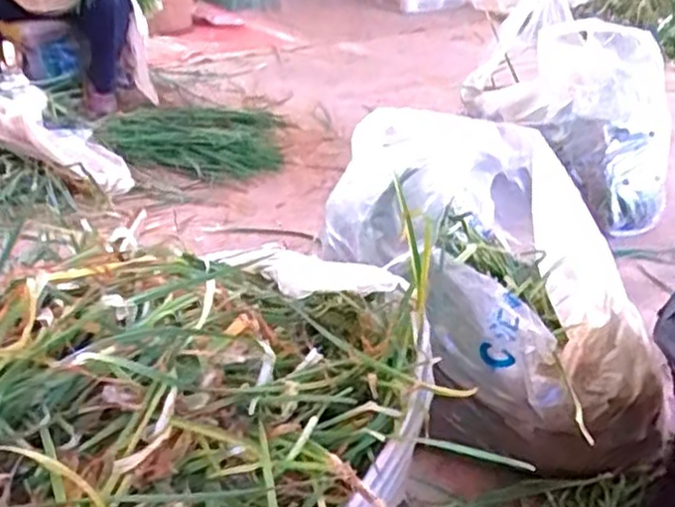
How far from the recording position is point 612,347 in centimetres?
119.4

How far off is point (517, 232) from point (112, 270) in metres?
1.007

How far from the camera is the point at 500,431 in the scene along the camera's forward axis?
1.123m

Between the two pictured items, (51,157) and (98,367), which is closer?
(98,367)

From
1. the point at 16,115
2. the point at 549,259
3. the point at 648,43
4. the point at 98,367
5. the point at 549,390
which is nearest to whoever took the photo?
the point at 98,367

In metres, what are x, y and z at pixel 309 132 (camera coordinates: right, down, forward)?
(-0.098, -0.417, 2.543)

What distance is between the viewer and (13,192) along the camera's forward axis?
1873 millimetres

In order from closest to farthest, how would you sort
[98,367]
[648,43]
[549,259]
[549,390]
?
[98,367] < [549,390] < [549,259] < [648,43]

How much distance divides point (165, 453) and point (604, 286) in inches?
33.44

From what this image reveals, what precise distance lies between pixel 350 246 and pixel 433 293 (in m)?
0.152

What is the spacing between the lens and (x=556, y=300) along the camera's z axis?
44.88 inches

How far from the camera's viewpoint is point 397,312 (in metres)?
0.764

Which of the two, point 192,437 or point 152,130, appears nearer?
point 192,437

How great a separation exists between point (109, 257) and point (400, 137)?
65.8 centimetres

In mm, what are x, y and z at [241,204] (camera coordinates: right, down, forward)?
(-255, -131, 1958)

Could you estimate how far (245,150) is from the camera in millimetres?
2119

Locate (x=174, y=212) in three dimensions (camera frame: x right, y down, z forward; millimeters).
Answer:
(-429, -108, 1925)

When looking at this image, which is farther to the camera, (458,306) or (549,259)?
(549,259)

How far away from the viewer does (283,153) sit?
234.6 centimetres

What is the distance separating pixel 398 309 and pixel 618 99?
152.5 cm

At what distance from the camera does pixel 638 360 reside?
1.209 metres

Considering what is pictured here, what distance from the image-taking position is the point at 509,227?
1.556 metres

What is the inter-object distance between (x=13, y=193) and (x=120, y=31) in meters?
0.712
